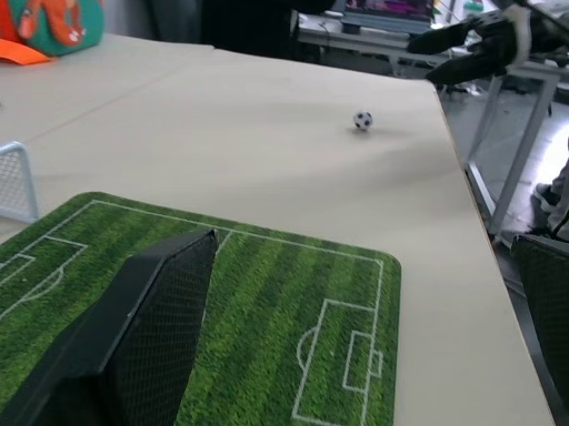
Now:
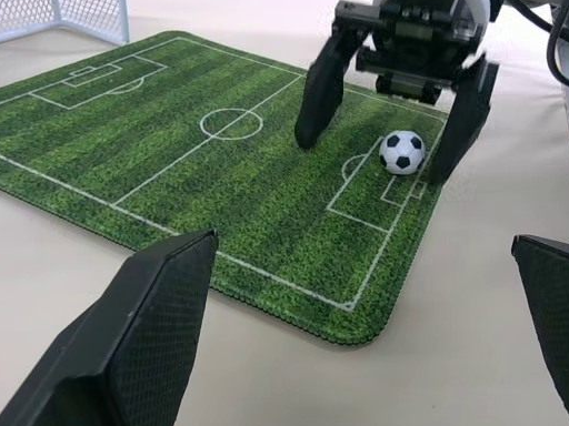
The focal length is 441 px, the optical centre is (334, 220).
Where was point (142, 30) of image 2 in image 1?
[50, 195]
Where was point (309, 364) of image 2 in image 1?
out of view
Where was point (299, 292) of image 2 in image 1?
out of view
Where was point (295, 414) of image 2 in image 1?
out of view
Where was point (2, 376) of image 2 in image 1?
out of view
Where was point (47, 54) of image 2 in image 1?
out of view
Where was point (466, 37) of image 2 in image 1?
moved
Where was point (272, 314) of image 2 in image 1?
out of view
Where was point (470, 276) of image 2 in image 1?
out of view
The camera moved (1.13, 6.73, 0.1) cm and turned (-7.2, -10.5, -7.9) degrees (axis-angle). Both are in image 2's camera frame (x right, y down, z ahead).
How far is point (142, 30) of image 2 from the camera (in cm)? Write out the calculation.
Match in image 1: (50, 195)
Lens distortion: small
Without the rotation = (50, 195) rotated by (7.2, 10.5, 7.9) degrees = (158, 113)
Shift in y = 113 - 30 = 83 px
Pixels from centre = 113 - 220 = -107 px
Depth = (focal length * move down - pixels from centre * move ahead) / shift = (441 * 6.73 - (-107) * 0.1) / 83 = (2967.93 - (-10.7)) / 83 = 2978.63 / 83 = 35.9 cm
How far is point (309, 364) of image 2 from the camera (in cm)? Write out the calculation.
Match in image 1: out of view, so can't triangulate
Depth by eye ~ 14.5 cm
